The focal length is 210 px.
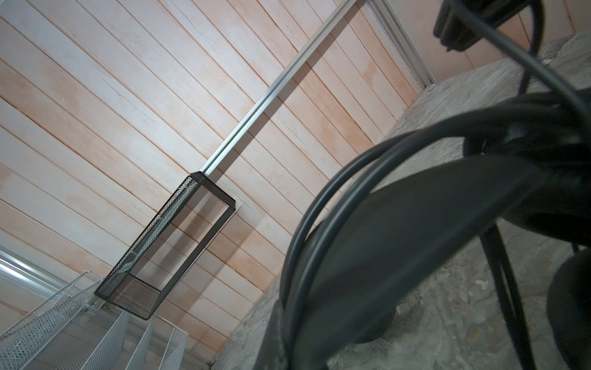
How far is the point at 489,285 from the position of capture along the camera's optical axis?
27.1 centimetres

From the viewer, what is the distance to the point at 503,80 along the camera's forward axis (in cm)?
47.5

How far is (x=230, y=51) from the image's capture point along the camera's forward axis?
61.1cm

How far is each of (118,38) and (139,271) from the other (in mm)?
604

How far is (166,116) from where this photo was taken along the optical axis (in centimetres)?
59.3

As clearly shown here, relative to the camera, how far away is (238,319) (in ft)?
2.33

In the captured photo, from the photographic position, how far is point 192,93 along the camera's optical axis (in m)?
0.60

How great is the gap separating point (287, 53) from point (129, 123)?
19.53 inches

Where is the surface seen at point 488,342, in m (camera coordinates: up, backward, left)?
(-0.164, -0.240, -0.232)

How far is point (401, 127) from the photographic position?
680mm

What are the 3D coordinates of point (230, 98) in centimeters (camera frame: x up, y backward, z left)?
(26.0, -62.7, 17.8)

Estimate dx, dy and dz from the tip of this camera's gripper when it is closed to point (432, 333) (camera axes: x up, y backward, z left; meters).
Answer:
(-0.132, -0.190, -0.198)

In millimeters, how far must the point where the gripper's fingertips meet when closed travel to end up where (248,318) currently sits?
659

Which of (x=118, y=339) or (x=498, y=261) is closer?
(x=498, y=261)

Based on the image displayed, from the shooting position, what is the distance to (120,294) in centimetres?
50.3

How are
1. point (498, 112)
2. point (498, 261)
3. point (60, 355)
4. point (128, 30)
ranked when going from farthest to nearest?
point (128, 30) > point (60, 355) > point (498, 261) > point (498, 112)

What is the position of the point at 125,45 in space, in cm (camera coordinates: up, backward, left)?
(36.0, -55.1, 43.5)

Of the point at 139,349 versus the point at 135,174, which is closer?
the point at 139,349

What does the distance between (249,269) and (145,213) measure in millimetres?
354

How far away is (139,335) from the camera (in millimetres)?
594

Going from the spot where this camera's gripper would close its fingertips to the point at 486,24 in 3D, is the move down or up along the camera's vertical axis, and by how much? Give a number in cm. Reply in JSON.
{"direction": "up", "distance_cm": 12.0}

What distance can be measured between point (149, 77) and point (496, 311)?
0.83 meters

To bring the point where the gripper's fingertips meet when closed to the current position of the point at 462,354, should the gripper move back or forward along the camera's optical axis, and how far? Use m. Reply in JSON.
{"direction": "forward", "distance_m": 0.155}

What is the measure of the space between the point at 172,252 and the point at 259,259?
267mm

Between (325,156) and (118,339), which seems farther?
(325,156)

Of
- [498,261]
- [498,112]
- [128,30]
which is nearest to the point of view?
[498,112]

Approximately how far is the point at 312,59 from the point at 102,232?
2.583 ft
